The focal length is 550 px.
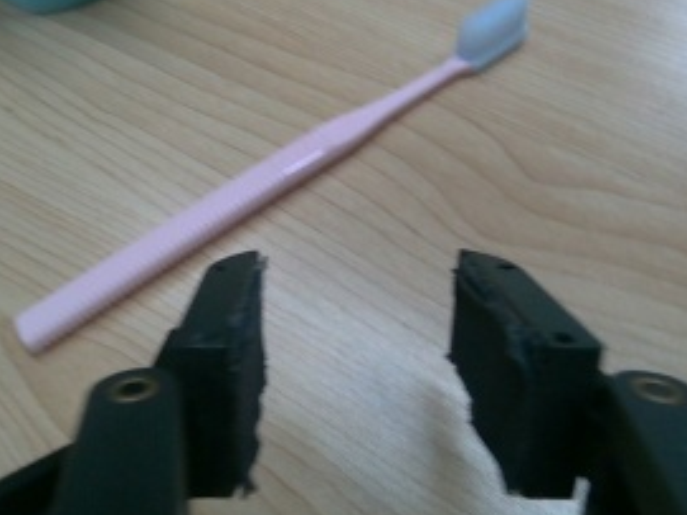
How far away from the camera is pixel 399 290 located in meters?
0.151

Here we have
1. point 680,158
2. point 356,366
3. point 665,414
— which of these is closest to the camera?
point 665,414

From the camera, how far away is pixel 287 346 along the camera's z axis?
0.475 feet

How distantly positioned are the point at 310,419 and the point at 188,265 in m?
0.058

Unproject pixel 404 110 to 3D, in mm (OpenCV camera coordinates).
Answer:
(20, -48, 183)

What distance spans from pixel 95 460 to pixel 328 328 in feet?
0.308

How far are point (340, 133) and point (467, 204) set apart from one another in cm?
4.5

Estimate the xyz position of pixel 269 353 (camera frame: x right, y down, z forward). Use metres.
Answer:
(-0.019, 0.025, 0.144)

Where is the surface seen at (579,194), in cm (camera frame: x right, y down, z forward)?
(6.8, -1.8, 16.3)

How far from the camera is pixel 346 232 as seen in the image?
6.36 inches

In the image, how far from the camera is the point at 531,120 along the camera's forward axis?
7.02 inches

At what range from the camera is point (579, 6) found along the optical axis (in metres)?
0.204

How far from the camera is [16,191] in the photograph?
0.178 metres

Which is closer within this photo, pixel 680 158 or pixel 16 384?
pixel 16 384

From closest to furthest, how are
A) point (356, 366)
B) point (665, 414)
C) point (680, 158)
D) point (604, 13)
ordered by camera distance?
point (665, 414)
point (356, 366)
point (680, 158)
point (604, 13)

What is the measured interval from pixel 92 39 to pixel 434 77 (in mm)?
136

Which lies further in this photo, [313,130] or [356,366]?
[313,130]

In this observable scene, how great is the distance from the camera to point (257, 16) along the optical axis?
214mm

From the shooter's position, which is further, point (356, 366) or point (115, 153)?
point (115, 153)

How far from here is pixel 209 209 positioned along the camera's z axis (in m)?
0.163

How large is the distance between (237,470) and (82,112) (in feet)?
0.546

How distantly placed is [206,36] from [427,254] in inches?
4.96

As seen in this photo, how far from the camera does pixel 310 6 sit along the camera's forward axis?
0.215 metres
